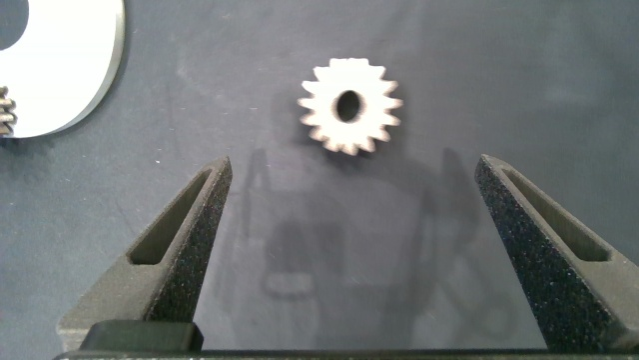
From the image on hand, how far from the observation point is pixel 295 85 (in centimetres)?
16.8

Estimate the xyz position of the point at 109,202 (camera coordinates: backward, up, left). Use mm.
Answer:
(-192, -13, 128)

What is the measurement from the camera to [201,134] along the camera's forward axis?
0.178m

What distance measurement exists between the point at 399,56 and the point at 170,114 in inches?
4.93

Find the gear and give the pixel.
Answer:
(348,106)

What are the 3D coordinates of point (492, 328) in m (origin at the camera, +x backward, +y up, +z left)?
(-0.190, -0.088, -0.100)

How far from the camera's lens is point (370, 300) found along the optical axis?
0.193 metres

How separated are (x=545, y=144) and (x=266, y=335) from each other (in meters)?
0.194

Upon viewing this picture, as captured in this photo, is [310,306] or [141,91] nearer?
[141,91]

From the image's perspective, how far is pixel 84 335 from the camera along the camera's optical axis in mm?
62

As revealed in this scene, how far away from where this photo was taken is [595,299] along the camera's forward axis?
6.7 centimetres

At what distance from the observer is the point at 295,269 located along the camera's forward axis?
0.630ft

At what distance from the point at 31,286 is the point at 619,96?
355mm

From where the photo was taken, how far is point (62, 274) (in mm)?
206

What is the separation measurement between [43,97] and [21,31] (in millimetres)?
35

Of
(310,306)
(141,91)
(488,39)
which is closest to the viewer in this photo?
(488,39)

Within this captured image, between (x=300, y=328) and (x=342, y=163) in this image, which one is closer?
(x=342, y=163)

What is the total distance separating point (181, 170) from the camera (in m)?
0.184
